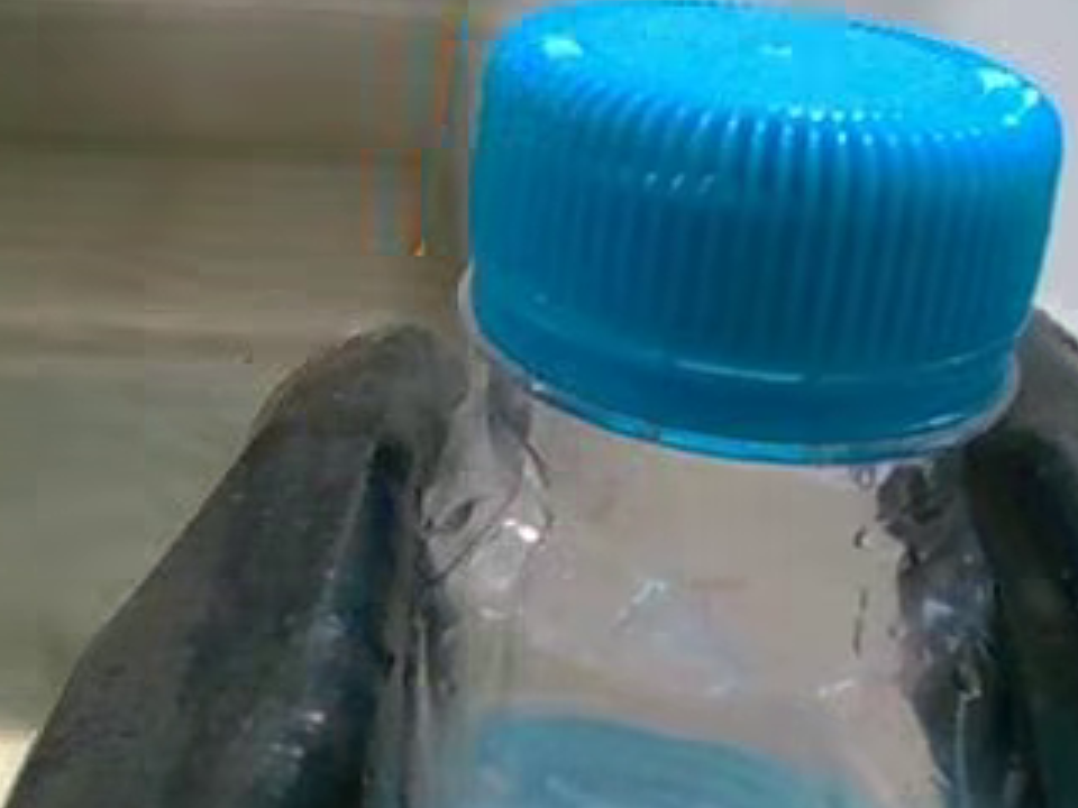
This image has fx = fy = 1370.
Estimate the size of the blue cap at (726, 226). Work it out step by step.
True size ~ 3.0 cm
Edges: (473, 192), (1040, 270)
Size in pixels = sqrt((1040 - 473)**2 + (270 - 192)**2) = 572 px
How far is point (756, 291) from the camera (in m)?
0.064
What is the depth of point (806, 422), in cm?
6.6
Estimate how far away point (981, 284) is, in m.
0.067
